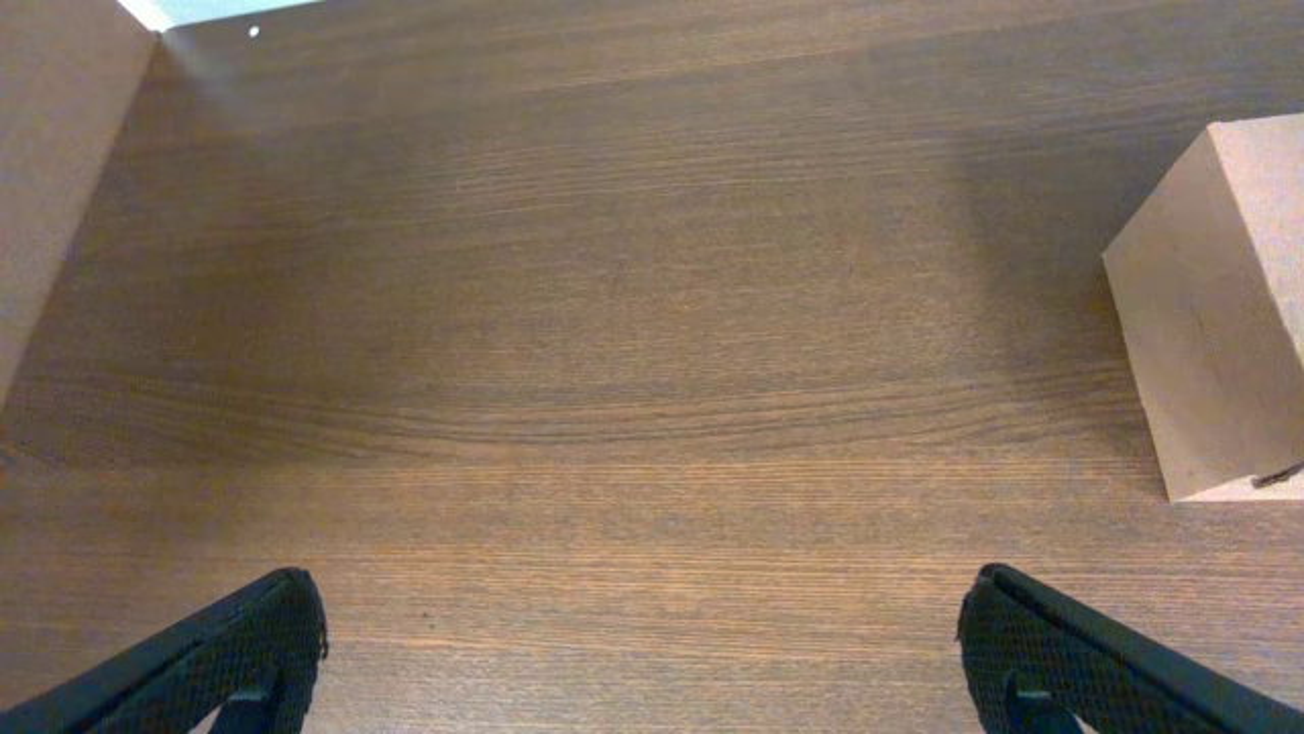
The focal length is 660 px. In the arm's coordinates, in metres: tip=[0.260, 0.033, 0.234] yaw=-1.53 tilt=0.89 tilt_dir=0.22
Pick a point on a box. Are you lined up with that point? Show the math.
Box: at (1207, 251)
Spot straight below the gripper: (756, 644)
Gap right in the image ≈ 0.192 m
Gap up in the image ≈ 0.144 m
Image right, in the arm's axes = (cos(yaw), sin(yaw)) = (cos(-1.53), sin(-1.53)) = (0.041, -0.999)
Image up, in the arm's axes = (-sin(yaw), cos(yaw)) = (0.999, 0.041)
Move = gap right × image right + gap up × image up = 0.192 × (0.041, -0.999) + 0.144 × (0.999, 0.041) = (0.152, -0.186) m
Target = tip + move = (0.260, 0.033) + (0.152, -0.186) = (0.412, -0.153) m
Distance to move = √(0.152² + (-0.186)²) = 0.240 m
Lined up (within 0.02 m)? 0.240 ≥ 0.02, so no
